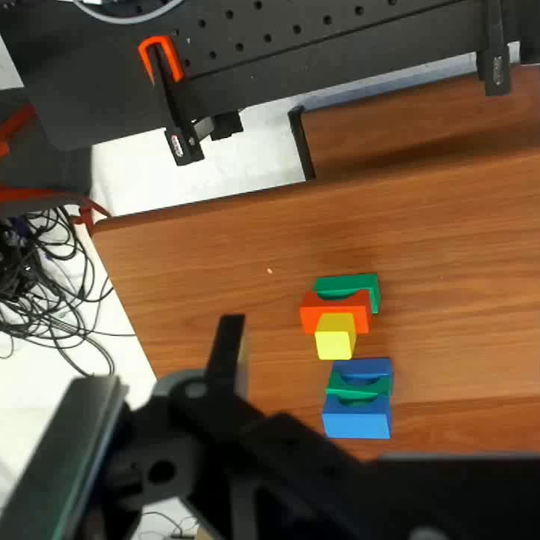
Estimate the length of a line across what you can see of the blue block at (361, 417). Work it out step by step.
Actual size ≈ 6.3 cm
Endpoints: (322, 417), (391, 417)
Size in pixels = 391 − 322 = 69 px
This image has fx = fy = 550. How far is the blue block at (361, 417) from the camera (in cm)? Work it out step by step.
Distance from the camera = focal length × actual size / size in pixels = 550 × 6.3 / 69 = 50.2 cm
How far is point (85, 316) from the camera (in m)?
1.695
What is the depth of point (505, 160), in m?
0.450
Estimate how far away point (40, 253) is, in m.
1.606
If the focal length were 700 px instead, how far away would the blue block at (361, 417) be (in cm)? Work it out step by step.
Distance from the camera = focal length × actual size / size in pixels = 700 × 6.3 / 69 = 63.9 cm
